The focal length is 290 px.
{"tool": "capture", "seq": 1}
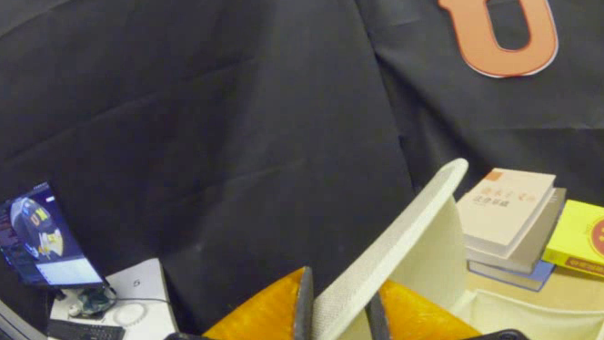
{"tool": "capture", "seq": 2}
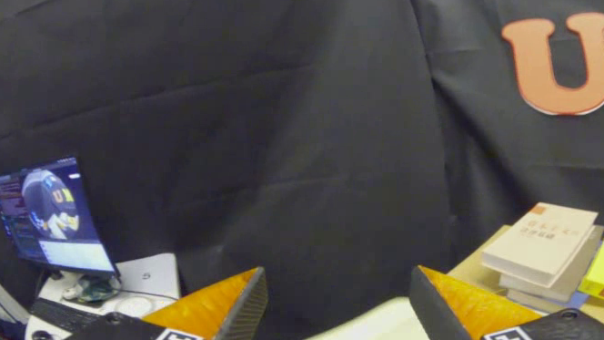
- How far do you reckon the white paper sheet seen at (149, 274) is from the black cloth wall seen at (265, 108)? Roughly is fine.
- 28 inches.
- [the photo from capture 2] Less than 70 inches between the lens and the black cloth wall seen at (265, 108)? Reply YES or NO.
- YES.
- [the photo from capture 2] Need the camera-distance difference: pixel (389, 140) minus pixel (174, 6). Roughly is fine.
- 10 inches.
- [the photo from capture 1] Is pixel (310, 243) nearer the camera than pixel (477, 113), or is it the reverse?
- Pixel (477, 113).
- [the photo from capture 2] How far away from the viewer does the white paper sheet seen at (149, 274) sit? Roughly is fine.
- 31 inches.
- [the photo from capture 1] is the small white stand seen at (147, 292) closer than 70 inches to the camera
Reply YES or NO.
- YES.
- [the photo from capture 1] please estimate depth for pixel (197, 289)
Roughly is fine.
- 38 inches.
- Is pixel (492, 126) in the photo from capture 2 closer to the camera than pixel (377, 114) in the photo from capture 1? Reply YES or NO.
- YES.
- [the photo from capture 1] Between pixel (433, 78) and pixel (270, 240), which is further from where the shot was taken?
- Pixel (270, 240).
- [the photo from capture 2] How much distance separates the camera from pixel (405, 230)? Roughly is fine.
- 39 inches.
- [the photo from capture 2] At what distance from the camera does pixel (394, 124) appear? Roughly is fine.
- 35 inches.
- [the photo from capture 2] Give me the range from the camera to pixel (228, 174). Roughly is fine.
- 34 inches.
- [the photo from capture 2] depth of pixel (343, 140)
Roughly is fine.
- 35 inches.
